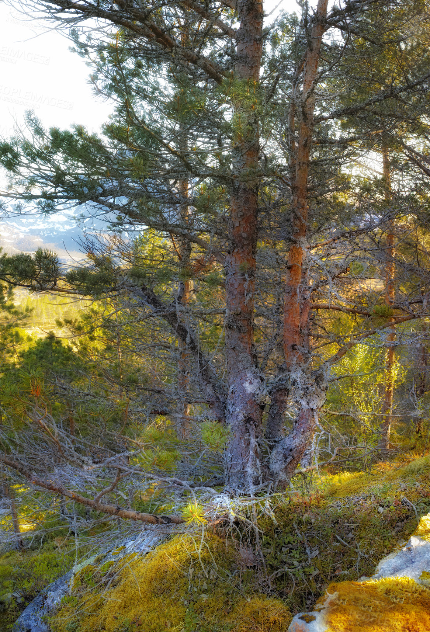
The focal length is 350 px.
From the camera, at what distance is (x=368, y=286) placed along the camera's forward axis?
215 inches

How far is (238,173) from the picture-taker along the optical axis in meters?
3.99

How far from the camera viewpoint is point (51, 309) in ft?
168

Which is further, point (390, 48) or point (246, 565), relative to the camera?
point (390, 48)

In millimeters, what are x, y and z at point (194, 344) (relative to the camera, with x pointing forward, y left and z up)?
(4793, 277, -387)

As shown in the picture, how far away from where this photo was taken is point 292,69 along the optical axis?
5.28 meters

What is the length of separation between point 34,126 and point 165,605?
16.9 feet

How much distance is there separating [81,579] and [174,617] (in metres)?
1.54

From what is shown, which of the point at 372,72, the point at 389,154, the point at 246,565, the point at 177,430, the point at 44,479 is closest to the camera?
the point at 44,479

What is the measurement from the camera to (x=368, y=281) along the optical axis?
20.3ft

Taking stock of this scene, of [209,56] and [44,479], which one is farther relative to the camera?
[209,56]

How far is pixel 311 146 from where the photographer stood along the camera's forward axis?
470 cm

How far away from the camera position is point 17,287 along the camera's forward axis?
14.4ft

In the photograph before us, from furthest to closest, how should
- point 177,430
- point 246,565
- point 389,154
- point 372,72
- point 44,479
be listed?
point 177,430, point 389,154, point 372,72, point 246,565, point 44,479

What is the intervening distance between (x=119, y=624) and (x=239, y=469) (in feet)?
5.51

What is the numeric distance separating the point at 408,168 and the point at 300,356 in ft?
12.7

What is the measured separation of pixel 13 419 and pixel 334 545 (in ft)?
9.60

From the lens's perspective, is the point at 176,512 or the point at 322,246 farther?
the point at 322,246

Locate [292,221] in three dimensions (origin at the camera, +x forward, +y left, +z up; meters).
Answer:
(4.29, -0.94, 1.14)

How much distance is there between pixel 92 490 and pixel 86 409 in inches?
80.4

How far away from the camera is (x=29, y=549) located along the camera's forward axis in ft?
29.9

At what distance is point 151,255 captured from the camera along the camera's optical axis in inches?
225

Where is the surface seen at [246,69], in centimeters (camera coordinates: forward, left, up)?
(425, -37, 296)
